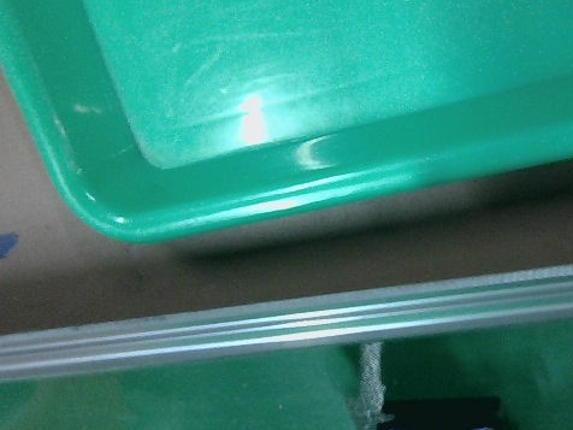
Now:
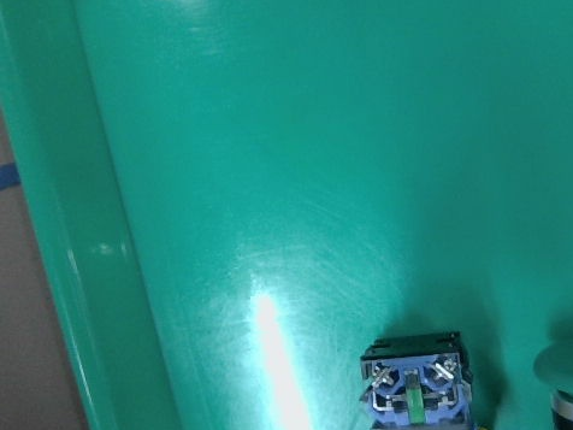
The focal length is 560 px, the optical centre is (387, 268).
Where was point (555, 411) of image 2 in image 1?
out of view
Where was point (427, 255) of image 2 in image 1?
out of view
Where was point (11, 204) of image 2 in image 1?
out of view
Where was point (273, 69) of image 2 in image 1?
out of view
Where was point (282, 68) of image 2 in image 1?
out of view
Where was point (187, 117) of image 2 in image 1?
out of view
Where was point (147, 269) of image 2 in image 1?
out of view
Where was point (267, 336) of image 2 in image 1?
out of view
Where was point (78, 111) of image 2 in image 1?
out of view
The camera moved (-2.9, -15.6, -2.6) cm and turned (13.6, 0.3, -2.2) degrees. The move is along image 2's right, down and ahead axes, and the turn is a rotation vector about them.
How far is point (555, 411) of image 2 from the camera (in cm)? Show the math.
Match in image 1: out of view, so can't triangulate
Depth by eye: about 17.8 cm
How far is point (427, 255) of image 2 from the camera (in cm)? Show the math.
Match in image 1: out of view, so can't triangulate
Depth by eye: about 19.9 cm
